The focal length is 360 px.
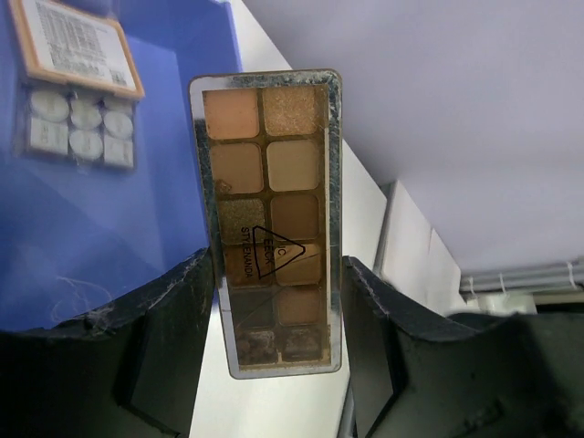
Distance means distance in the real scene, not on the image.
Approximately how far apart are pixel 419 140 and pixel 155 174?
397 millimetres

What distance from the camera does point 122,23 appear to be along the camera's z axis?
26.9 cm

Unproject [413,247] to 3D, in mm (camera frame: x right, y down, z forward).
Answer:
(198, 41, 583)

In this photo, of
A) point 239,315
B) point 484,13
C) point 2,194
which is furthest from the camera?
point 484,13

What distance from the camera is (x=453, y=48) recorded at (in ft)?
1.381

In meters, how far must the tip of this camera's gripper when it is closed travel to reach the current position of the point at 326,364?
0.049

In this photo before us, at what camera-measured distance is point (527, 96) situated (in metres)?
0.438

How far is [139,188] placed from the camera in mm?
261

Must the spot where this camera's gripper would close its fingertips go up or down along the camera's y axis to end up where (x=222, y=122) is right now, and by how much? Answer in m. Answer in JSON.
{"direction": "up", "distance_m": 0.050}

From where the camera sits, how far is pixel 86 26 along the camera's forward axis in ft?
0.787

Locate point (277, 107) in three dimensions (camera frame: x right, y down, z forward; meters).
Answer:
(-0.005, -0.038, 0.119)

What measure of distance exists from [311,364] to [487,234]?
1.938 feet

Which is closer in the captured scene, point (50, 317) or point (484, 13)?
point (50, 317)

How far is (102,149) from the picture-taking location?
234mm

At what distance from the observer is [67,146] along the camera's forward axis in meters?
0.220

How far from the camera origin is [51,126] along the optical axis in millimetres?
214

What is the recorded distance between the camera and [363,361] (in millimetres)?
99

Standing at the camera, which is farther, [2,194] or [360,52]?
[360,52]

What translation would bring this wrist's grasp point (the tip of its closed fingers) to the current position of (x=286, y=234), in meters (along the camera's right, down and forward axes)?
(0.004, -0.012, -0.015)

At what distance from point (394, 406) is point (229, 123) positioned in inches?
3.75

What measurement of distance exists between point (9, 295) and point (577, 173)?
0.640 metres

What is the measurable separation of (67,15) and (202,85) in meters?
0.188

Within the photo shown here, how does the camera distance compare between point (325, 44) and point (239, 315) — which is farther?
point (325, 44)

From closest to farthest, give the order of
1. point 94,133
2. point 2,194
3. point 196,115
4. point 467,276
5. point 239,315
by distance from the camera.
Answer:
point 196,115 → point 239,315 → point 2,194 → point 94,133 → point 467,276

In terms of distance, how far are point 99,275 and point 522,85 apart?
49.3 cm

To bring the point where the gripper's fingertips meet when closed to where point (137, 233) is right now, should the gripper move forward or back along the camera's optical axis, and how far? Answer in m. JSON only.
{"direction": "forward", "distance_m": 0.103}

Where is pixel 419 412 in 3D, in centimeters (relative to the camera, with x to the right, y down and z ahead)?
(2.3, 3.4, 6.3)
